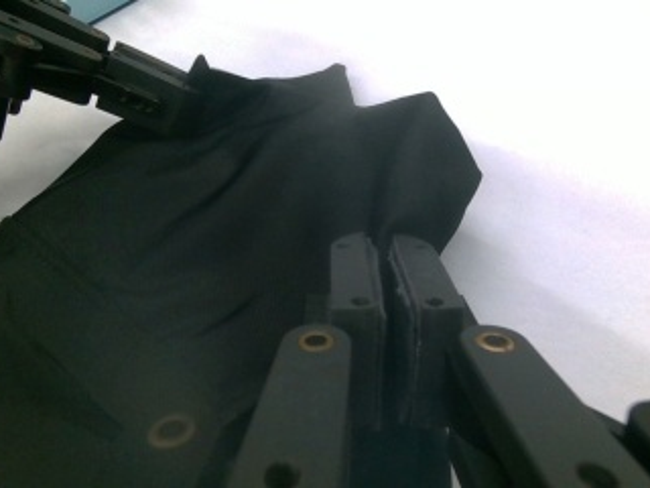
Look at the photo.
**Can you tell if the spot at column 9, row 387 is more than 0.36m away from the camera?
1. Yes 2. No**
2

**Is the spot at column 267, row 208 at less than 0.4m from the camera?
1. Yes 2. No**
1

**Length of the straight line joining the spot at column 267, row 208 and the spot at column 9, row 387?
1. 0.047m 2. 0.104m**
2

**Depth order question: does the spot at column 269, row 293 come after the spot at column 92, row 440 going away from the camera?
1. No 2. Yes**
2

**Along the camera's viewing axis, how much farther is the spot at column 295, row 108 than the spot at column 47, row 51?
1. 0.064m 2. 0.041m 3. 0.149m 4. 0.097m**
2

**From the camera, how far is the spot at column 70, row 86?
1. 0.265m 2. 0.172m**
2

